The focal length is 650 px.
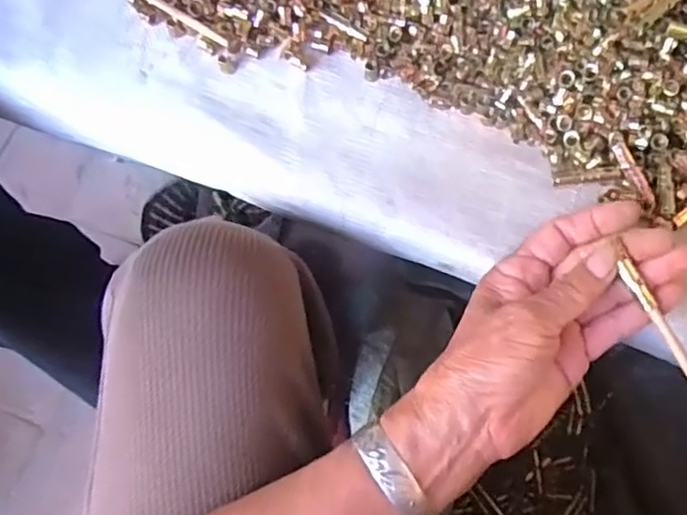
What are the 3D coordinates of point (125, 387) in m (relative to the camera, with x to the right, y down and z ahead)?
(-0.109, 0.066, 0.345)

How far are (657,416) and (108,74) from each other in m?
0.489

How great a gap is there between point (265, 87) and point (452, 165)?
12.9 cm

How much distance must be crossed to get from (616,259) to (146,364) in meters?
0.249

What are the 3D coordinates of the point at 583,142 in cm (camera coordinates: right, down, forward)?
(14.4, -6.9, 37.3)

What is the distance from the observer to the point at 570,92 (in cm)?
37.6

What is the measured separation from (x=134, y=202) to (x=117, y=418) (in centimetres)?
56.8

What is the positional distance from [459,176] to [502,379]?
0.129m

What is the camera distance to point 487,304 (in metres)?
0.329

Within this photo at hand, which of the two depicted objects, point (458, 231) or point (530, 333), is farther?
point (458, 231)

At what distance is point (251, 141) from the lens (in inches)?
15.48

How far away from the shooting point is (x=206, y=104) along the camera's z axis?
1.336ft

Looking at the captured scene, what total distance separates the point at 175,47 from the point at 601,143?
27.2 cm

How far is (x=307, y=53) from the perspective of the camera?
1.356 feet

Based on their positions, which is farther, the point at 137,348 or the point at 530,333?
the point at 137,348

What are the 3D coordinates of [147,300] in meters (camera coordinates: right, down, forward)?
(-0.099, 0.022, 0.348)

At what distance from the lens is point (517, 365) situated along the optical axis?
0.991 ft

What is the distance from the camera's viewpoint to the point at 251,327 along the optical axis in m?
0.357

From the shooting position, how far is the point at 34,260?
60.9 cm

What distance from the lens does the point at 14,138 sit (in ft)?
2.859
